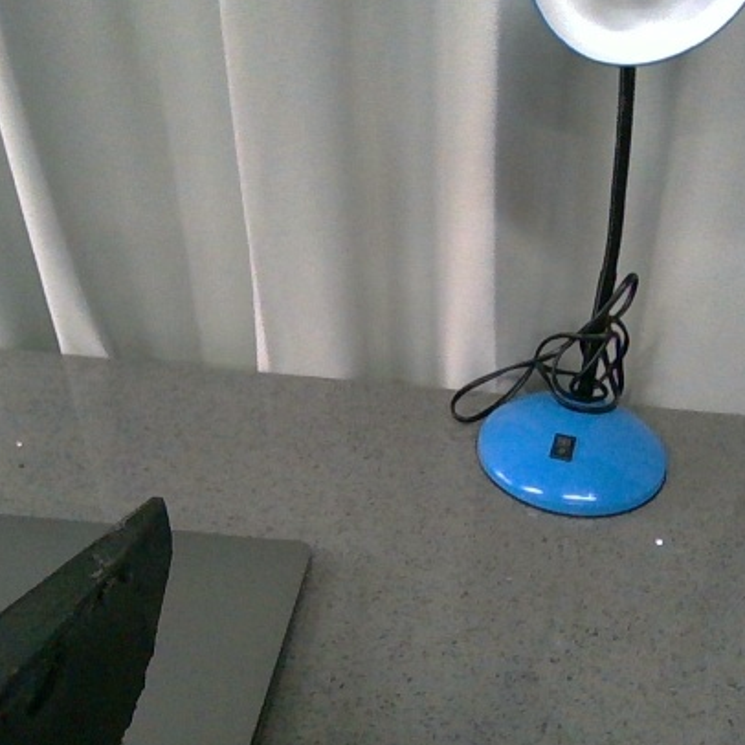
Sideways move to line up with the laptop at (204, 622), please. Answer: 4.6 inches to the left
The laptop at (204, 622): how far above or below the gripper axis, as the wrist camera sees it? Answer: 10.4 inches down
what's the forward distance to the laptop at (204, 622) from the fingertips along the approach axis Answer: 8.0 inches
